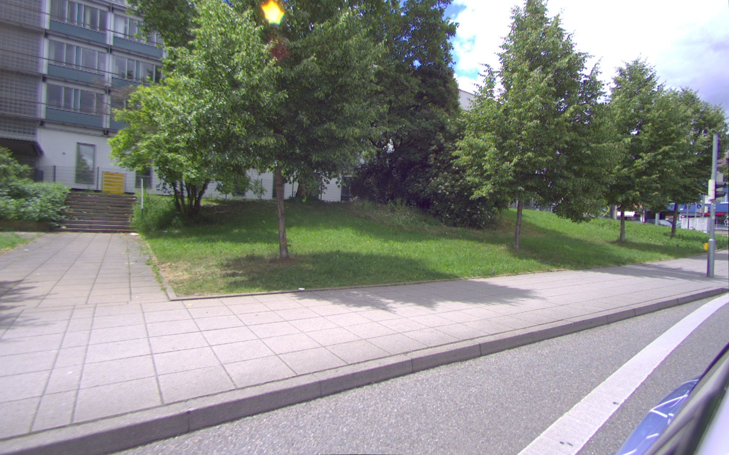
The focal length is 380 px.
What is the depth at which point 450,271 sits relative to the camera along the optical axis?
29.2 ft

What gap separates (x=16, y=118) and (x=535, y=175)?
32.6 m

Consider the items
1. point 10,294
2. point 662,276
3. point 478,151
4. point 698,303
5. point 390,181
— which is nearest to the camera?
point 10,294

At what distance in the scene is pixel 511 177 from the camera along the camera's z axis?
1195 centimetres

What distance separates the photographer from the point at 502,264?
10.1 metres

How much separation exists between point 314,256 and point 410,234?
274 inches

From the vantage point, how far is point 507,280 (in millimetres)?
8446

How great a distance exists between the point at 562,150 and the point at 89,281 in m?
13.5

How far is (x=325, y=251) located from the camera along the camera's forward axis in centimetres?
1015

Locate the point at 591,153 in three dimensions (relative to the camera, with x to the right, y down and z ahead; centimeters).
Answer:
(730, -212, 1187)

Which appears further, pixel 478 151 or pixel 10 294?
pixel 478 151

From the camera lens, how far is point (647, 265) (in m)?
12.8

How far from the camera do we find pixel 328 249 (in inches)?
423

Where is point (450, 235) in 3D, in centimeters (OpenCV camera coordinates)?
(385, 50, 1600)

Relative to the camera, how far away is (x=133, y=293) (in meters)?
5.67

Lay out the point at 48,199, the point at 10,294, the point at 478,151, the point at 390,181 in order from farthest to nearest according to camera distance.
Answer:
1. the point at 390,181
2. the point at 48,199
3. the point at 478,151
4. the point at 10,294

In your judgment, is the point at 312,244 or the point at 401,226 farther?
the point at 401,226

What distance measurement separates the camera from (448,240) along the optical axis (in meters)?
13.8

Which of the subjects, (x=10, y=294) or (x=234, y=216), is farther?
(x=234, y=216)

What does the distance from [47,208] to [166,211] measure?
4.23 meters

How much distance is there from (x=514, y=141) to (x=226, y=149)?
8888 mm

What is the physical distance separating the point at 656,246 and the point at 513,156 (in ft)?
37.8

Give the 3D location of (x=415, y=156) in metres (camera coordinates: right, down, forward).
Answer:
(3.03, -3.50, 20.53)
